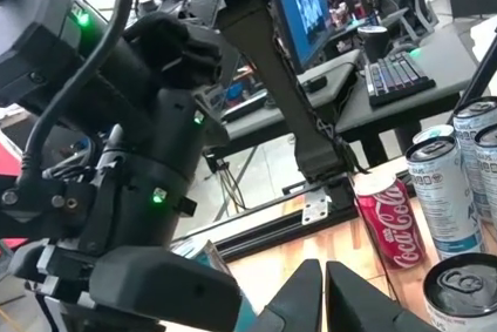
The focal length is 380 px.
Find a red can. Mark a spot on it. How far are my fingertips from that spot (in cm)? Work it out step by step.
Where the fingertips would meet: at (323, 276), depth ≈ 11.0 cm
Red can: at (382, 198), depth ≈ 45.0 cm
Forward = object depth − fingertip depth = 45.0 − 11.0 = 34.0 cm
Right of the fingertips ≈ 10.2 cm
Down from the fingertips ≈ -3.2 cm
Total distance = √(forward² + right² + down²) = √(34.0² + 10.2² + (-3.2)²) = 35.6 cm
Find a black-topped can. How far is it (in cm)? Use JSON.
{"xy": [476, 298], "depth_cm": 21.8}
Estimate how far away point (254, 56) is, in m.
0.510
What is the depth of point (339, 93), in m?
1.028
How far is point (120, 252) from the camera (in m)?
0.166
